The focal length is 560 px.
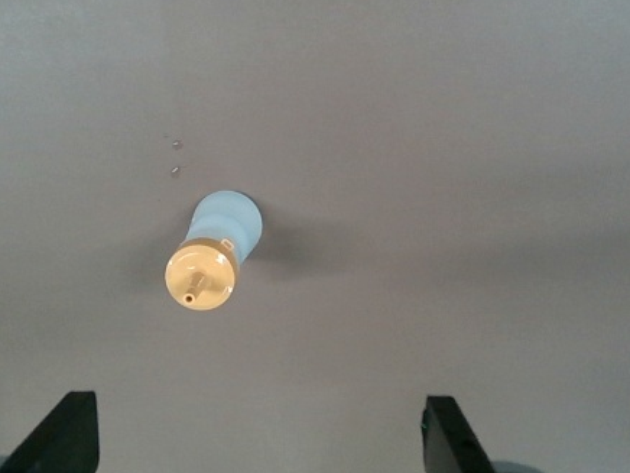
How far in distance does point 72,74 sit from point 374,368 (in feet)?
1.426

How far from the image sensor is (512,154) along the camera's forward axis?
553mm

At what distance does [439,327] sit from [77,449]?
50.7 cm

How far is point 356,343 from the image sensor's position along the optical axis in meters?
0.612

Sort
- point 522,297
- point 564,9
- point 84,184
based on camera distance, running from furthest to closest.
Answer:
point 522,297
point 84,184
point 564,9

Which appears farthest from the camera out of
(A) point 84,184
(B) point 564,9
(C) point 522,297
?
(C) point 522,297

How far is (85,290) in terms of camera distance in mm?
593

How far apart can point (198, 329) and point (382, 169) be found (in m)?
0.258

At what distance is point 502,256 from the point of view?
1.916 feet

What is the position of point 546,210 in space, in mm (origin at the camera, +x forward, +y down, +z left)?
(570, -27, -235)

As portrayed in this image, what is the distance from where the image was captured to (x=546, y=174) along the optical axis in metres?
0.559

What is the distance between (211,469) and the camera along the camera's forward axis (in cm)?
65.7

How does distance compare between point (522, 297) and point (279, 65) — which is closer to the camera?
point (279, 65)

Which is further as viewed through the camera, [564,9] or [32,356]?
[32,356]

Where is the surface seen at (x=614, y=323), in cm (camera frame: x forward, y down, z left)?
(60.6, 9.2, -32.0)

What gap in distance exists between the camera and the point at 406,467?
657 mm

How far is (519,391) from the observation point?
62.9cm

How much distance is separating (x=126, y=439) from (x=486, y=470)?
61.1 centimetres

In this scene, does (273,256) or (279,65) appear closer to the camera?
(279,65)

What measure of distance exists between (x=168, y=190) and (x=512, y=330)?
0.391 metres

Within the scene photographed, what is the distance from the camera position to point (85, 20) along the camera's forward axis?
51.4 cm

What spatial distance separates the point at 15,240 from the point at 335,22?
397mm

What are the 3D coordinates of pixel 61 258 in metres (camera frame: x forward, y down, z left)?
(0.583, 0.023, 0.267)
